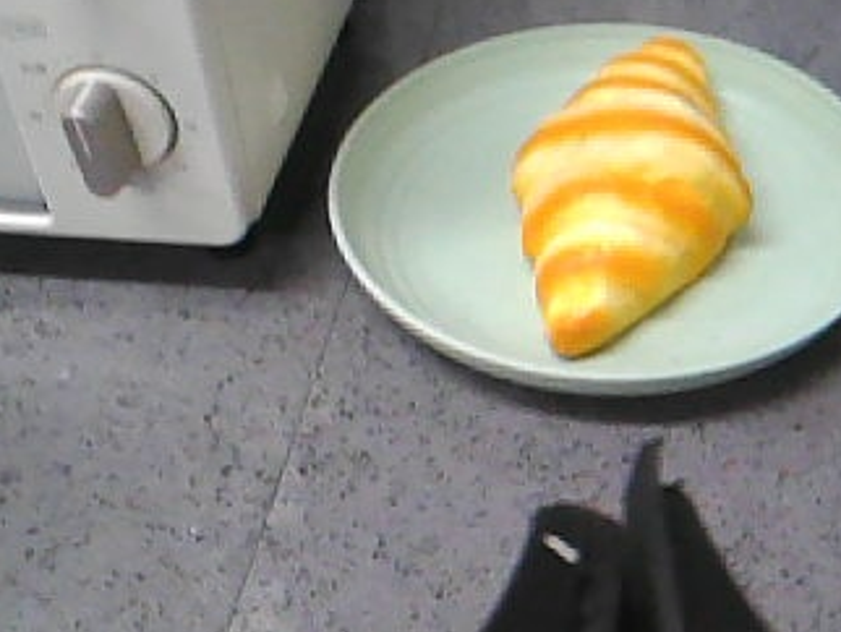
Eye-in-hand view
By how much should the gripper move forward to bring its tips level with the pale green plate at (x=424, y=210)?
=> ~0.343 m
Must the jaws be moved left so they line up with the pale green plate at (x=424, y=210)?
=> yep
Is the gripper pointing at the bread at (x=633, y=191) tightly enough, meaning within 0.03 m?
=> nope
Looking down the gripper's axis, how far ahead of the tips is the bread at (x=633, y=191)?
=> ~0.300 m
